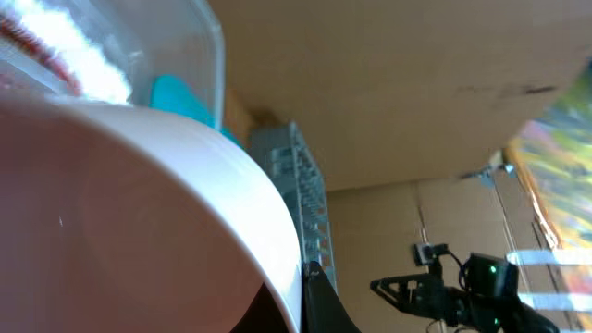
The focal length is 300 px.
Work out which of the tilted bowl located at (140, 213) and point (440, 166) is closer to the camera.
tilted bowl located at (140, 213)
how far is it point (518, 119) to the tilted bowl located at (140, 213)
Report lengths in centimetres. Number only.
99.3
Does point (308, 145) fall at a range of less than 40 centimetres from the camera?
no
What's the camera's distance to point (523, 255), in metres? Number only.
1.105
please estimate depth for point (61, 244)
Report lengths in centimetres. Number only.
12.6
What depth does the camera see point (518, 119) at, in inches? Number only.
32.7
